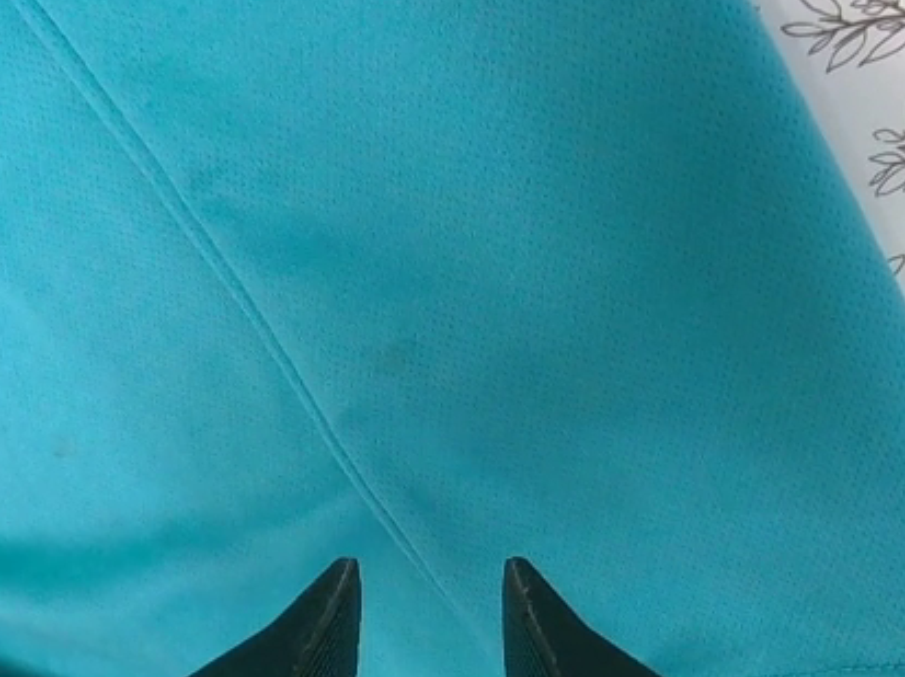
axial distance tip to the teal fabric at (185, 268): 7.2 centimetres
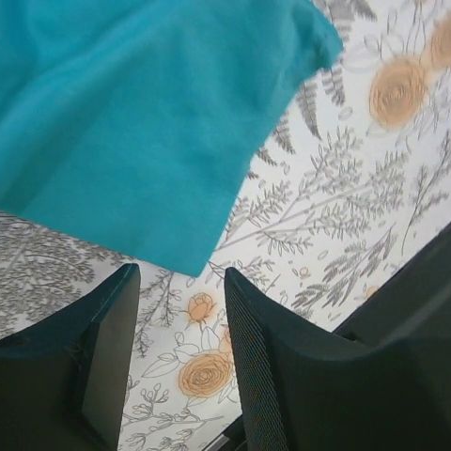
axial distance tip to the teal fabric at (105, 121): 6.2 centimetres
